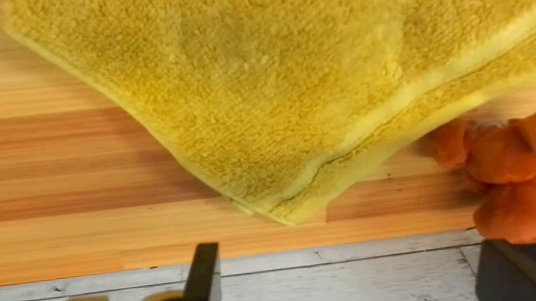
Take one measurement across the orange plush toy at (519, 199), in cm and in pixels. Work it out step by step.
Physical size ≈ 5.8 cm
Opposite edges: (494, 127), (534, 241)
Size in pixels = √((534 - 494)² + (241 - 127)²) = 121 px
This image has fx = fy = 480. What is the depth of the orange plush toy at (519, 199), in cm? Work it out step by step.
Depth = focal length × physical size / size in pixels = 480 × 5.8 / 121 = 23.0 cm
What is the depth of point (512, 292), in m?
0.14
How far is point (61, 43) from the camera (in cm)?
17.7
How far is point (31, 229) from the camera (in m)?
0.25
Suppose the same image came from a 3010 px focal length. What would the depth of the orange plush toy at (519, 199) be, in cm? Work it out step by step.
Depth = focal length × physical size / size in pixels = 3010 × 5.8 / 121 = 144.3 cm
